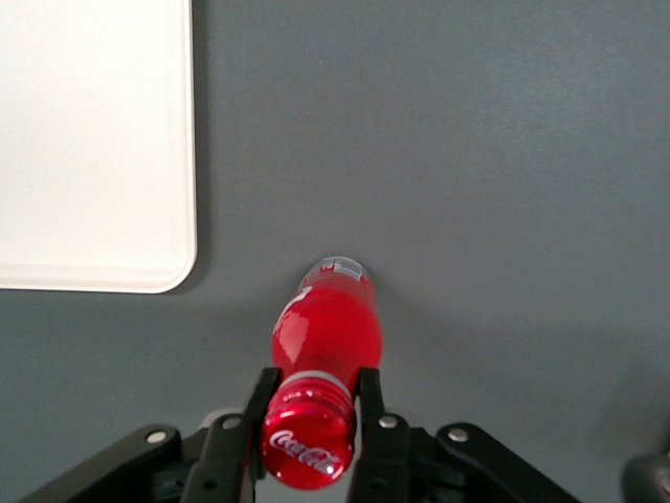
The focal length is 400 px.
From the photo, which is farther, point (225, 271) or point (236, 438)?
point (225, 271)

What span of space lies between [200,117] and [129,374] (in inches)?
8.02

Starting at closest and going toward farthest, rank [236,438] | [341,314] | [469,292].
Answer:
1. [236,438]
2. [341,314]
3. [469,292]

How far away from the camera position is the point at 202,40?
0.894 feet

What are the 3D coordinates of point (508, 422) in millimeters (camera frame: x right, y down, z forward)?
(132, 133, 313)

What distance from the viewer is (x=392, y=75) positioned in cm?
27.4

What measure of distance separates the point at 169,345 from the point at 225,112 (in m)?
0.179

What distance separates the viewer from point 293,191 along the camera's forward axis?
288 mm

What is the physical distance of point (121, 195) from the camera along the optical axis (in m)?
0.290

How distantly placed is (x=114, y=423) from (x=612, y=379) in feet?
1.285

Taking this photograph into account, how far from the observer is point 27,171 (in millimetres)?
288

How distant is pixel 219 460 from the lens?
0.094m

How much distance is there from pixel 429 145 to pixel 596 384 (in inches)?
8.77

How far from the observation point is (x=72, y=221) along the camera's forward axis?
294 mm

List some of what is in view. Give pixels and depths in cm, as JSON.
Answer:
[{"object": "coke bottle", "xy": [311, 454], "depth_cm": 11.7}]

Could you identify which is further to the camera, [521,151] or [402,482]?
[521,151]

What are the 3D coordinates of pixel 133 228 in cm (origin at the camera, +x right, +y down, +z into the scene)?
(-15.1, -1.7, 29.4)

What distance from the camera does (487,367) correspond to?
306 millimetres
